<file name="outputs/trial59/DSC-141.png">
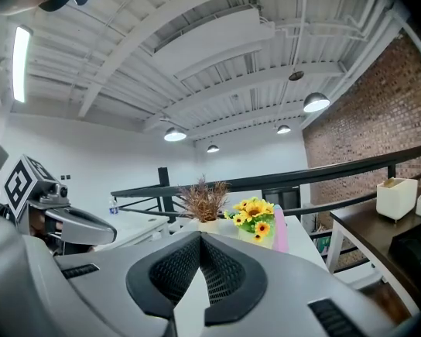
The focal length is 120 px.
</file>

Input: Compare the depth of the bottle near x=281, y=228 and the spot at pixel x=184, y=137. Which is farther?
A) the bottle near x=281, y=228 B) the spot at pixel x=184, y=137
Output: B)
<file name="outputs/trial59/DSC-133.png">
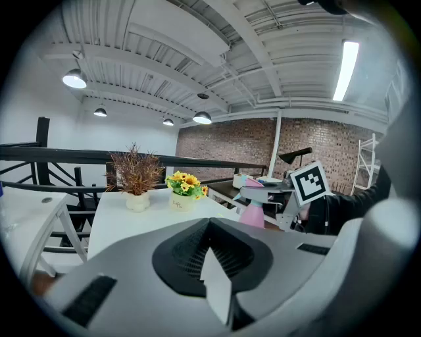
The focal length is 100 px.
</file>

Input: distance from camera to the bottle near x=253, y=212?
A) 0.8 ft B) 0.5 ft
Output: A)
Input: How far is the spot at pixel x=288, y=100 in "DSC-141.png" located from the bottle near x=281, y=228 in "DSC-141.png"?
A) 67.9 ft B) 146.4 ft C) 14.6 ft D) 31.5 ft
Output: C)
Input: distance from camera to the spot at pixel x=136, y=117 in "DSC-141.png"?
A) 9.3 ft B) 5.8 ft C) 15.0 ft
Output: A)
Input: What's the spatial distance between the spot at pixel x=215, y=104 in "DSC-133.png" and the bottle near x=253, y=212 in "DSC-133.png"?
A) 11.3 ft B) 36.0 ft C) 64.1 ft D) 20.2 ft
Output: A)
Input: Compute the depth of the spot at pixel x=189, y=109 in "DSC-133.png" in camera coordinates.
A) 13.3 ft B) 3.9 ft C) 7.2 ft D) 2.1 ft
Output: A)
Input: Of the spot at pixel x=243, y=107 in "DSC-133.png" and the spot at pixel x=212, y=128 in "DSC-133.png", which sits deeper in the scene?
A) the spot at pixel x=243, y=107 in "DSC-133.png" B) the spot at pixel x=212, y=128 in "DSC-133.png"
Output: B)
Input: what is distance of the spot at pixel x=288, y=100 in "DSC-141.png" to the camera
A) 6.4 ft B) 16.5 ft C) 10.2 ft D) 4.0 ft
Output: C)
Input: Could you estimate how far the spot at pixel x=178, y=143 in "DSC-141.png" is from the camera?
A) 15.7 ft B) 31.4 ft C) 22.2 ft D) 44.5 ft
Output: A)
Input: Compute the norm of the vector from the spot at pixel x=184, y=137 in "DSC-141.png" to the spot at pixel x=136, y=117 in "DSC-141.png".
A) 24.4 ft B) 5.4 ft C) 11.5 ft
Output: B)
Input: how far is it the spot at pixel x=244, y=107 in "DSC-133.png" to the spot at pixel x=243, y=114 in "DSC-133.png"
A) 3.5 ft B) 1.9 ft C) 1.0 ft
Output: C)
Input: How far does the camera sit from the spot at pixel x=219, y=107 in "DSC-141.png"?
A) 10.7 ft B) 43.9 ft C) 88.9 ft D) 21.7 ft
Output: A)
